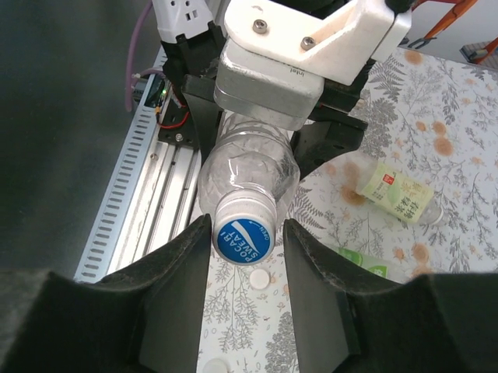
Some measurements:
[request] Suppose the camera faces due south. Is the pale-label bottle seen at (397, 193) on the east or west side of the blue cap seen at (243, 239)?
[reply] West.
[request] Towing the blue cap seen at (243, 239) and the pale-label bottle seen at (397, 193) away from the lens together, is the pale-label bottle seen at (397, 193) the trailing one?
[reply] No.
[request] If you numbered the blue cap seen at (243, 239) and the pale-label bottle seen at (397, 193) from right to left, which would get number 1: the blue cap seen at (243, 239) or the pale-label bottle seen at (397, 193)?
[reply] The pale-label bottle.
